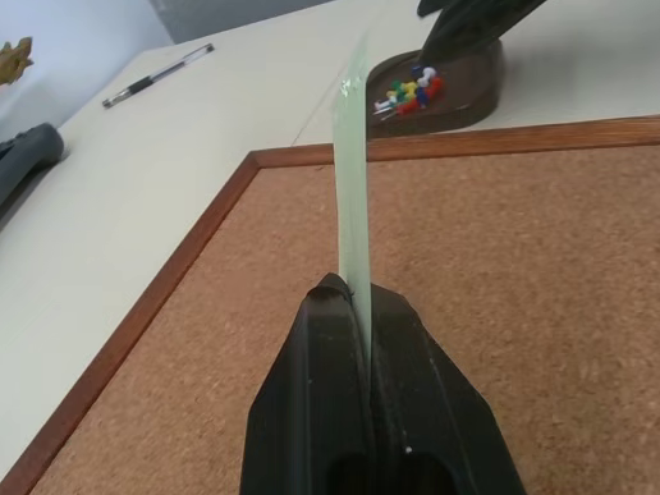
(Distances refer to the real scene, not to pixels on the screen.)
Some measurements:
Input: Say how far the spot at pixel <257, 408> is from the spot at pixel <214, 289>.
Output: About 7.3 in
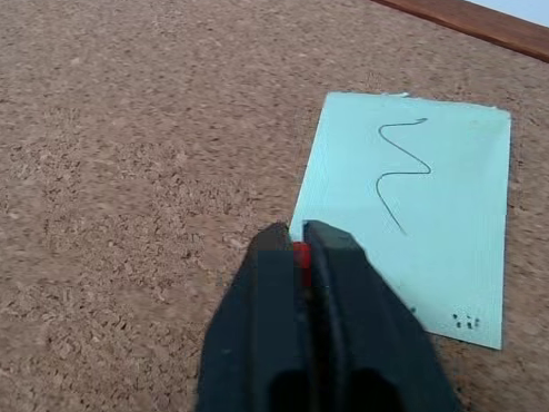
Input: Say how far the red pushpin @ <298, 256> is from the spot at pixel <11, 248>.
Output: About 2.9 in
